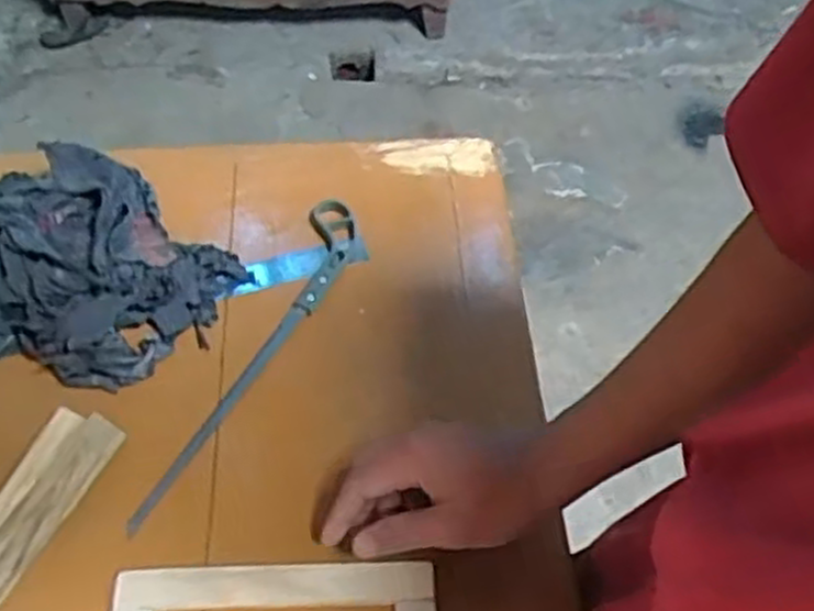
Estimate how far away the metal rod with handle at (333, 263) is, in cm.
68.4
